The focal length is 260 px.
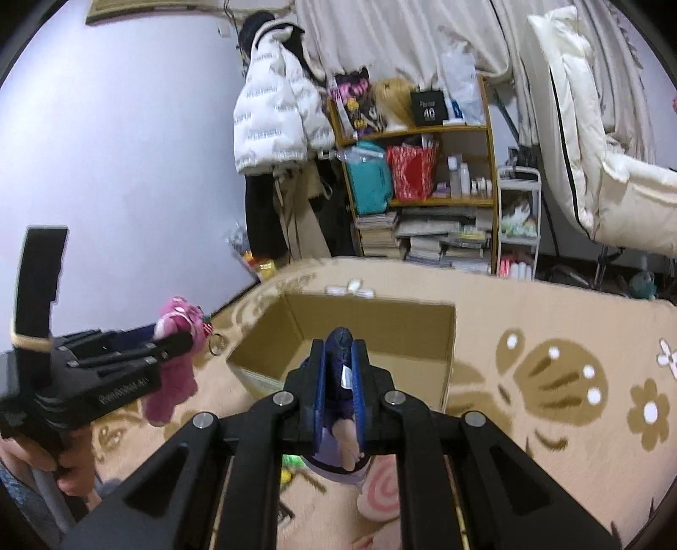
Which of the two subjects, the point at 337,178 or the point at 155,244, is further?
the point at 337,178

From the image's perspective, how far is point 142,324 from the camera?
1009 millimetres

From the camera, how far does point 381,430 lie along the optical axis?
0.222 feet

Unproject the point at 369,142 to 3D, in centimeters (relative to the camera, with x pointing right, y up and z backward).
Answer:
(14.2, 62.3, -106.0)

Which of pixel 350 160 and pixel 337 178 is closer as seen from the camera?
pixel 350 160

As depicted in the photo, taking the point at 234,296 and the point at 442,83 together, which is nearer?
the point at 442,83

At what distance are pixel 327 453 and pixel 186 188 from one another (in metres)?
1.375

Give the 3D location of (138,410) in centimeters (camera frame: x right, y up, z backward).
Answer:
(-39.2, -25.7, -35.5)

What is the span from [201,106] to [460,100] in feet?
4.222

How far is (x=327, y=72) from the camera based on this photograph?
3.526ft

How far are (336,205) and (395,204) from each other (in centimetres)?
34.5

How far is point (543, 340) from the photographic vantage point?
31.3cm

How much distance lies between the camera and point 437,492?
0.040m

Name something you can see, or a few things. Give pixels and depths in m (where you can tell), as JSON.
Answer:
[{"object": "tan patterned rug", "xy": [550, 338], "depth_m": 0.311}, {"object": "box", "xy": [363, 325], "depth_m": 0.359}, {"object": "pink-and-white swirl cushion", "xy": [383, 486], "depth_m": 0.184}, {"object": "lilac plush doll", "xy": [338, 427]}, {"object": "bear", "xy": [175, 368], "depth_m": 0.177}]

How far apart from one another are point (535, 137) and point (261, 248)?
1417 mm

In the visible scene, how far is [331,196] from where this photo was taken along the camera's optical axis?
1341 millimetres

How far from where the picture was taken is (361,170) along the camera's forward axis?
1073 millimetres

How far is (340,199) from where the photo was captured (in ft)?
4.396
